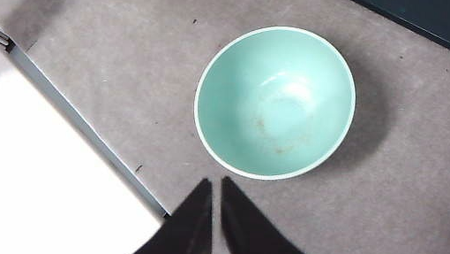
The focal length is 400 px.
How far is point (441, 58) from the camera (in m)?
0.32
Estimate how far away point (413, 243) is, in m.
0.28
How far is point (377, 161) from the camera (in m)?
0.31
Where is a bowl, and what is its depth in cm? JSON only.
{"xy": [276, 96], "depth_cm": 34.9}
